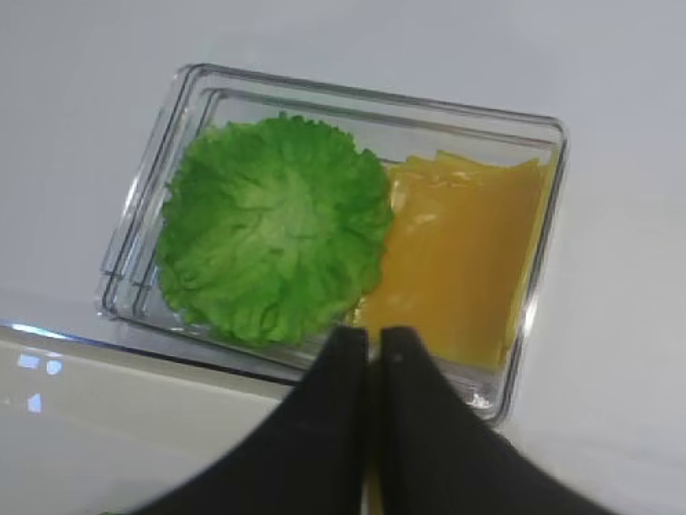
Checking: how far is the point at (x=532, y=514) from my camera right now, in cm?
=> 6.1 cm.
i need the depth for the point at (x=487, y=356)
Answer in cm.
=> 28.5 cm.
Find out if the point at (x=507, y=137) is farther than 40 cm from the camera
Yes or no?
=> No.
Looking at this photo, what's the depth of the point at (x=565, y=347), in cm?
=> 32.3 cm.
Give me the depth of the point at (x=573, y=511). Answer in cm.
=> 6.1 cm.
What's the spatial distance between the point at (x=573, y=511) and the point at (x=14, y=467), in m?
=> 0.396 m.
